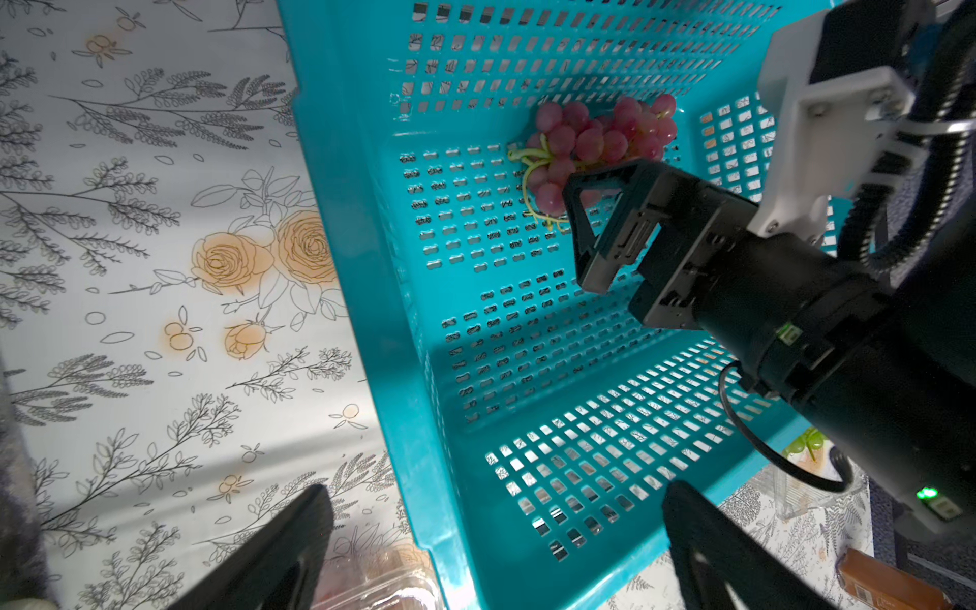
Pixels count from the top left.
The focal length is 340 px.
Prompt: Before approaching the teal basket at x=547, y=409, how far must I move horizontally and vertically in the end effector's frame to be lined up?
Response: 3.8 cm to the right / 8.4 cm down

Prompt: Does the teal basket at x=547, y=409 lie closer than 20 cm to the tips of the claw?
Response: yes

